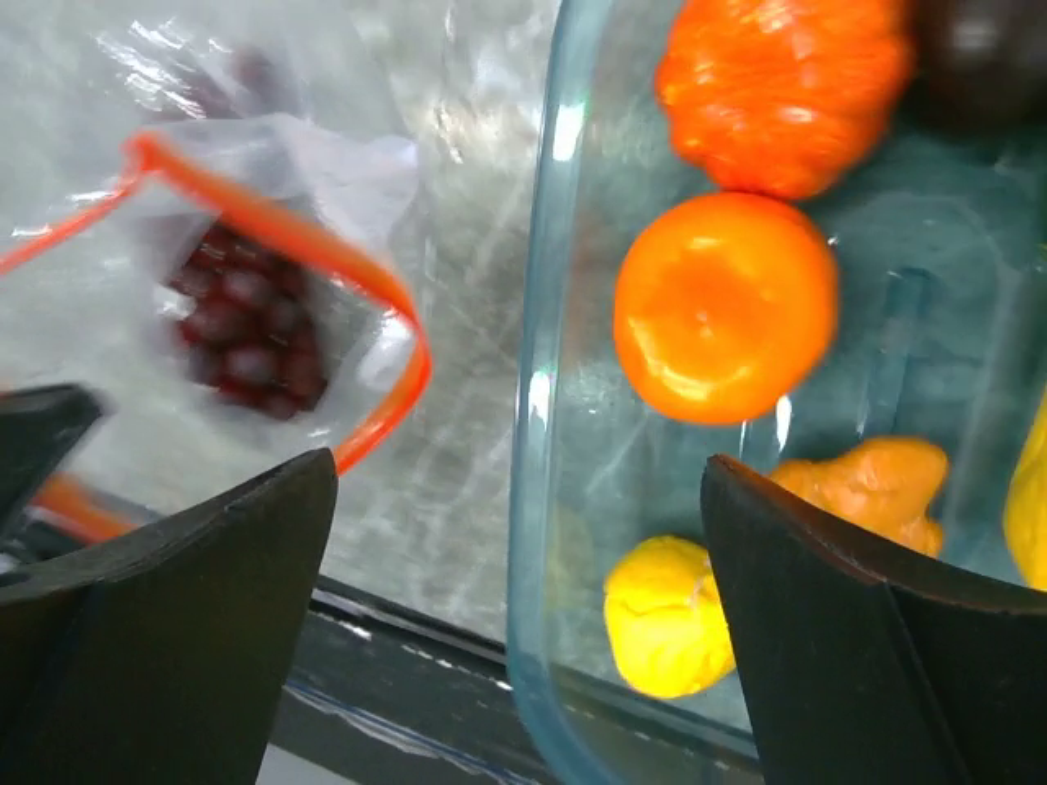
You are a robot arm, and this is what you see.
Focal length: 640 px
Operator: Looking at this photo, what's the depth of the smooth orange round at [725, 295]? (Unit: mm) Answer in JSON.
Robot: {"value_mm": 220}
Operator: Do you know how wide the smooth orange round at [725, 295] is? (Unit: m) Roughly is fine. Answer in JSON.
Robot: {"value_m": 0.08}
